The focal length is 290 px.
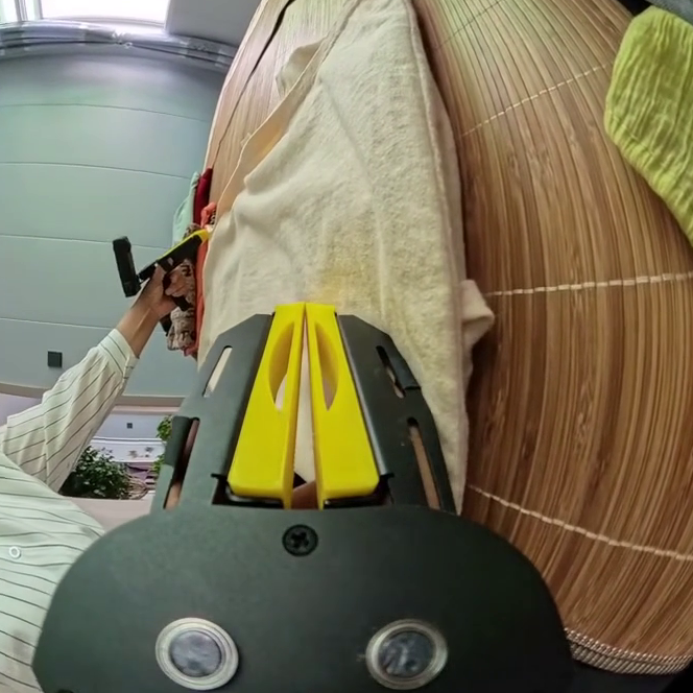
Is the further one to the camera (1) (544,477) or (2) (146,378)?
(2) (146,378)

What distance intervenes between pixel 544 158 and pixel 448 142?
0.140ft

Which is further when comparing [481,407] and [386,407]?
[481,407]

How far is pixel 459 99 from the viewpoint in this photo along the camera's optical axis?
0.104 meters

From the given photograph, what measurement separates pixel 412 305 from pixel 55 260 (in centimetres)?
223.0

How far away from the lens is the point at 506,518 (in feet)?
0.291

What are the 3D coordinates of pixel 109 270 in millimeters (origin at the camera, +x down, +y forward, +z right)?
(-466, 1428, -1531)

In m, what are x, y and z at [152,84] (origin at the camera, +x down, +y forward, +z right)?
(-2.105, 1.359, -1.499)

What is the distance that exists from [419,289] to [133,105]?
2.723 metres

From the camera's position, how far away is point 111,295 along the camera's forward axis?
145.1cm

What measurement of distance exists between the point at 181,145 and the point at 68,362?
69.51 inches

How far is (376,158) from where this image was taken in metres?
0.115

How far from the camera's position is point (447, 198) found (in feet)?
0.304

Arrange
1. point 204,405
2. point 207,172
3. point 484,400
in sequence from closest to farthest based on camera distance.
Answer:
1. point 204,405
2. point 484,400
3. point 207,172

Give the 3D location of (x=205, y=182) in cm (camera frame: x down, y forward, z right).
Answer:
(-64.6, 93.4, -54.7)

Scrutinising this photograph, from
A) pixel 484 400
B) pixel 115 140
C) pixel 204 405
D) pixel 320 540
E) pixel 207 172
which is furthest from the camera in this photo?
pixel 115 140

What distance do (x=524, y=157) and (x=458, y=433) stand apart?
0.105m

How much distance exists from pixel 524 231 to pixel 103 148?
8.283 feet

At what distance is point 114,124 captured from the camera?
4.182ft

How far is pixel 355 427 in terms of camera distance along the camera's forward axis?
7.6cm

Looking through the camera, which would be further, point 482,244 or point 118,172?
point 118,172

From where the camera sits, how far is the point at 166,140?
1535mm

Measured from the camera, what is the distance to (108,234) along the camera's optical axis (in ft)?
4.583
